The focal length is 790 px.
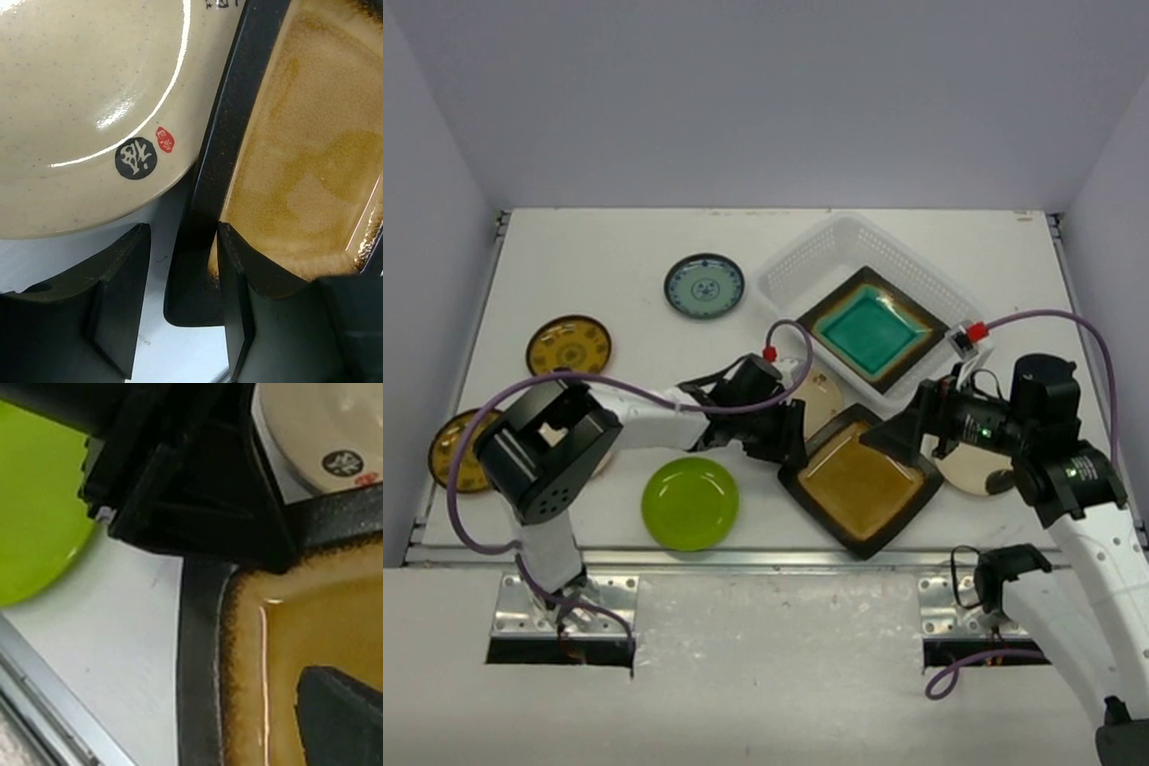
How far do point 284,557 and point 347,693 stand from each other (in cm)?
21.5

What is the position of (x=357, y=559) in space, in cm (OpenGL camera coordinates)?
(6.9, 0.7, -34.6)

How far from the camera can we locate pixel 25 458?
1.553 ft

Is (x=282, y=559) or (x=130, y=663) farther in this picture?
(x=130, y=663)

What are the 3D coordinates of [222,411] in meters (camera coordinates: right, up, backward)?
(0.010, 0.058, -0.281)

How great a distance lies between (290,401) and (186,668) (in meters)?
0.140

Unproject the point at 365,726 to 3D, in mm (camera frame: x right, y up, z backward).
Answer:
(25, -22, -119)

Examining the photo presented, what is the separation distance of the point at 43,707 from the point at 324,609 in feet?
0.549

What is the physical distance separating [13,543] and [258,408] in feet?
0.541

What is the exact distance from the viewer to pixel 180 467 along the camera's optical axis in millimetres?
291

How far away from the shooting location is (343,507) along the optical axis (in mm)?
345

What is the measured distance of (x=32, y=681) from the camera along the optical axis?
1.429ft

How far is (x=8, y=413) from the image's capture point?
48.6 cm

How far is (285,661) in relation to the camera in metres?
0.359

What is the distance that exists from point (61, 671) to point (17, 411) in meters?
0.170

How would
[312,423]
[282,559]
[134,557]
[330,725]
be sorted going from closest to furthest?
[330,725]
[282,559]
[312,423]
[134,557]

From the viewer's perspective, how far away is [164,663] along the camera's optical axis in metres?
0.396

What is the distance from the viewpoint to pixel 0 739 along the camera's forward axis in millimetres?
431

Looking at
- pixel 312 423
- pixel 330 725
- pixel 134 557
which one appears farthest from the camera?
pixel 134 557

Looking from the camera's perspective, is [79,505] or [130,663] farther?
[79,505]

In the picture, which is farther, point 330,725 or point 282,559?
point 282,559

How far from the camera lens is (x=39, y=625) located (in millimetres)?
443

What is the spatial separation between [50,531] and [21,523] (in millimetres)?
26
